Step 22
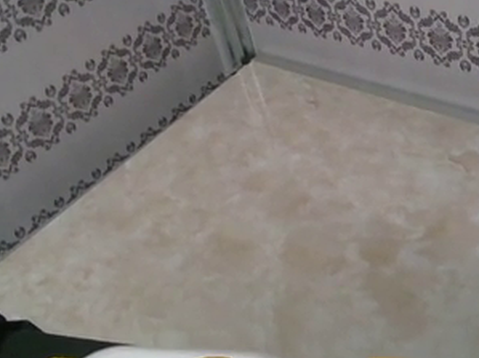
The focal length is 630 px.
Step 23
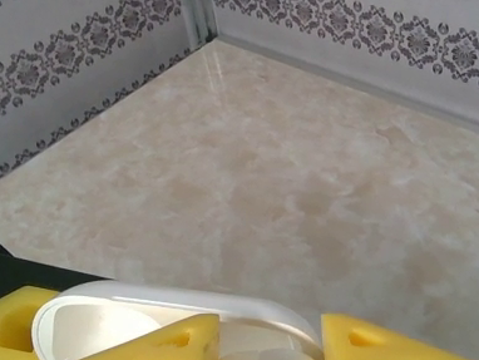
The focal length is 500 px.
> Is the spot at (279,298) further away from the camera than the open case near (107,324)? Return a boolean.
true
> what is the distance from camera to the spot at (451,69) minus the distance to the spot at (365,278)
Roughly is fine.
The gap is 0.13 m.
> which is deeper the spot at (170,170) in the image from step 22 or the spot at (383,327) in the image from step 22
The more distant is the spot at (170,170) in the image from step 22.
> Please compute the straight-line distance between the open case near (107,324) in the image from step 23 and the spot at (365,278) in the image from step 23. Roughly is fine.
About 0.39 m.
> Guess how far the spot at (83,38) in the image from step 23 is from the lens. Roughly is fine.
Approximately 0.72 m.
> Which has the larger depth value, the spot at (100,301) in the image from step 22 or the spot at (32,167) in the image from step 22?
The spot at (32,167) in the image from step 22 is the farther one.
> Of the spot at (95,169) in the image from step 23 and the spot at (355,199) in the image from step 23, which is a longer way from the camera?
Farther: the spot at (95,169) in the image from step 23
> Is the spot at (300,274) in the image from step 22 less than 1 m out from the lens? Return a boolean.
true
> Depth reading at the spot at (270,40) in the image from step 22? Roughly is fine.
The spot at (270,40) in the image from step 22 sits about 0.90 m away.
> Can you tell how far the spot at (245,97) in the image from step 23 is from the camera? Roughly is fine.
Roughly 0.69 m from the viewpoint.
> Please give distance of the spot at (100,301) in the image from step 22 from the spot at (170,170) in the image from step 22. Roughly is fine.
The distance is about 0.19 m.
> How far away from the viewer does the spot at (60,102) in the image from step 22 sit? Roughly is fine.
Approximately 0.78 m.
